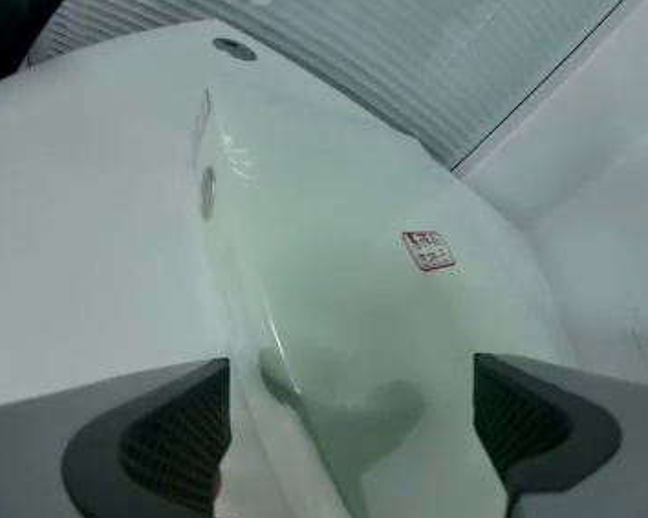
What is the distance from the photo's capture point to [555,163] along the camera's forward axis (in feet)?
1.53

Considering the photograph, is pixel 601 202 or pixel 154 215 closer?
pixel 154 215

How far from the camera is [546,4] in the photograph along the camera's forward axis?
0.850ft

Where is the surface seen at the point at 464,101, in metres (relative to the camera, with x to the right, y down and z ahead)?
(0.264, -0.301, 0.434)

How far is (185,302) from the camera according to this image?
5.92 inches

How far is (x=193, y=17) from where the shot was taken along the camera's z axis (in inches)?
14.66

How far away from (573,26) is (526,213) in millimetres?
422

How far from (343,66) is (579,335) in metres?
0.65

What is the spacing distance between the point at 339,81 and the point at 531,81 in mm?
371

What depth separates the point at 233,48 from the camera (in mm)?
343

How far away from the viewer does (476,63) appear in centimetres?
37.5

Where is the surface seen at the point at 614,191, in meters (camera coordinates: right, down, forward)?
(0.578, -0.123, 0.367)

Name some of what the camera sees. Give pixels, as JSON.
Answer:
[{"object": "board", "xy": [381, 297]}]

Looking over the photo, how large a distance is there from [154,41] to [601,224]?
2.636 ft

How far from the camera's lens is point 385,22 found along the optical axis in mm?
354

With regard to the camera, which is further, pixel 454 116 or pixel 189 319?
pixel 454 116

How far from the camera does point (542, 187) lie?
0.51 meters

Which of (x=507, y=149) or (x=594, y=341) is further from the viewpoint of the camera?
(x=507, y=149)
